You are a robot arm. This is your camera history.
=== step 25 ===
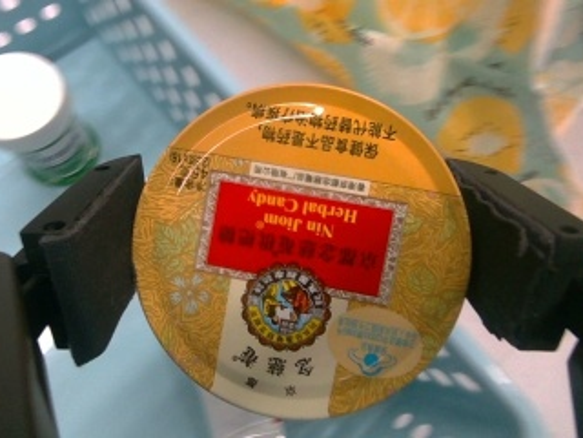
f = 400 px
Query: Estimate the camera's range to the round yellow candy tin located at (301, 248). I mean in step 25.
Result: 7.4 centimetres
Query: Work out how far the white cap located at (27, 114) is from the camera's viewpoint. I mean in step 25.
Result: 15.0 centimetres
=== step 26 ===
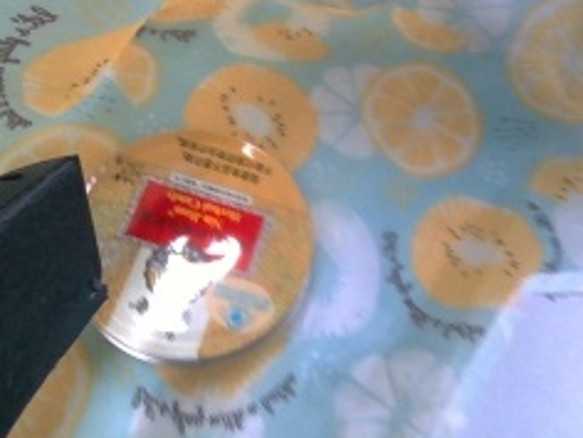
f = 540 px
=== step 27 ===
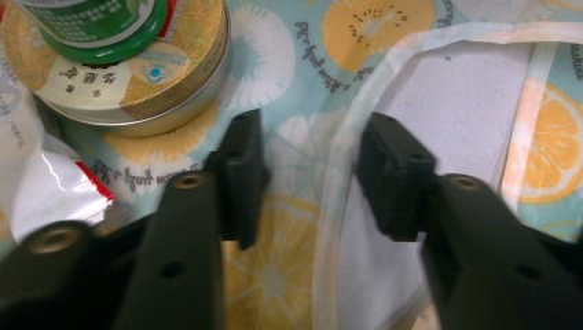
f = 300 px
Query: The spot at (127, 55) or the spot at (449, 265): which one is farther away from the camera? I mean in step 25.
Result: the spot at (127, 55)
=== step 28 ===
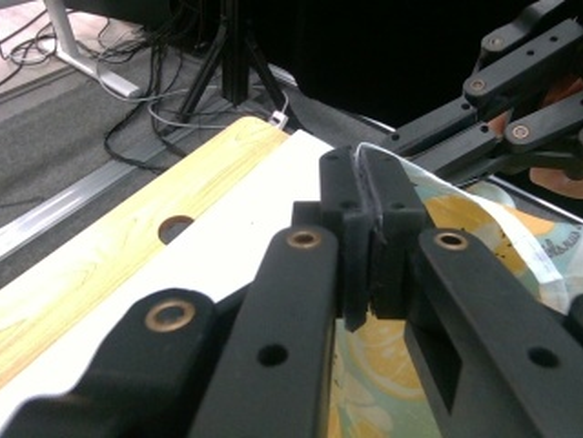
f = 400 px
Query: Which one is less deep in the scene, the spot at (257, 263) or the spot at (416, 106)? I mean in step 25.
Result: the spot at (257, 263)
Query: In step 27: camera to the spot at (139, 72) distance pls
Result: 9.1 centimetres
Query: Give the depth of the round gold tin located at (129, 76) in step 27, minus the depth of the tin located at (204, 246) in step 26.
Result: -6.4 centimetres
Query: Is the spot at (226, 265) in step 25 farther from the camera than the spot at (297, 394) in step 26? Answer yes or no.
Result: no
